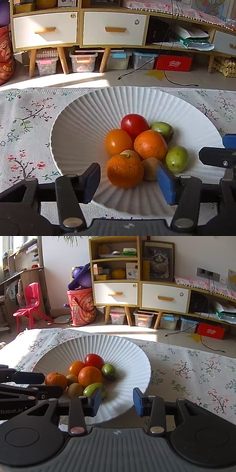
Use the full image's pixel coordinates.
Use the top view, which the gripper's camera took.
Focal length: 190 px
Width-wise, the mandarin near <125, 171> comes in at 1.4 inches.
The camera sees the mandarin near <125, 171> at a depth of 6.6 inches.
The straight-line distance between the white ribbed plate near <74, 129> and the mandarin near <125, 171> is 3.5 inches.
